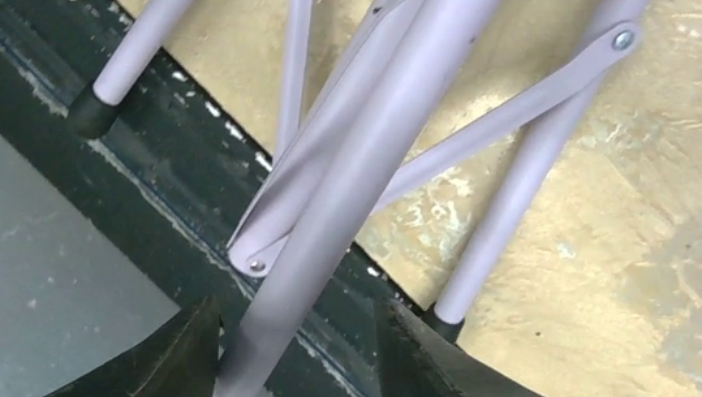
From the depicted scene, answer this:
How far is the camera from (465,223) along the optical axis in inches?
9.72

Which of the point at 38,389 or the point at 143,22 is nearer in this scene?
the point at 143,22

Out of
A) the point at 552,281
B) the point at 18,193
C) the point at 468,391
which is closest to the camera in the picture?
the point at 468,391

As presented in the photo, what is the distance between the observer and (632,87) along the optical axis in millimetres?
205

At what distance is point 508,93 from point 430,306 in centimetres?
10.5

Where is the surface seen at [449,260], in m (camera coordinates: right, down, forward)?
(0.044, 0.028, 0.258)

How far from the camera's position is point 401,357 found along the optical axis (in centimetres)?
11.1

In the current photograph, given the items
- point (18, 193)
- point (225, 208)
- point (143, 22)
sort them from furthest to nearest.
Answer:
point (18, 193), point (225, 208), point (143, 22)

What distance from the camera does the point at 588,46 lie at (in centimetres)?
18.2

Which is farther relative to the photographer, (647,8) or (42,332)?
(42,332)

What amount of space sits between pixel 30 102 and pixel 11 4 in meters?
0.05

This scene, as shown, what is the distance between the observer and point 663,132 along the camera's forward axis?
0.684 ft

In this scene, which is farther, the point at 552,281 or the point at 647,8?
the point at 552,281

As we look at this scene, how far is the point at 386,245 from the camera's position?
0.26 meters

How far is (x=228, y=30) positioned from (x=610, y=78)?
146mm

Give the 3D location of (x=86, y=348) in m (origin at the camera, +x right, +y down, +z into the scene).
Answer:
(-0.178, 0.101, 0.360)

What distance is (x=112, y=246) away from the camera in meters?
0.31

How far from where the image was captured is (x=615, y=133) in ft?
0.70

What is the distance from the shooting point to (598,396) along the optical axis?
0.883 feet

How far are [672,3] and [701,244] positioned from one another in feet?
0.30

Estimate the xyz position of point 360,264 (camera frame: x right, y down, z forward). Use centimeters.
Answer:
(0.4, 3.2, 26.9)

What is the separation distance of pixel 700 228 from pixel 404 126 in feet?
0.53

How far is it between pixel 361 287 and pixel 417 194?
0.189 feet
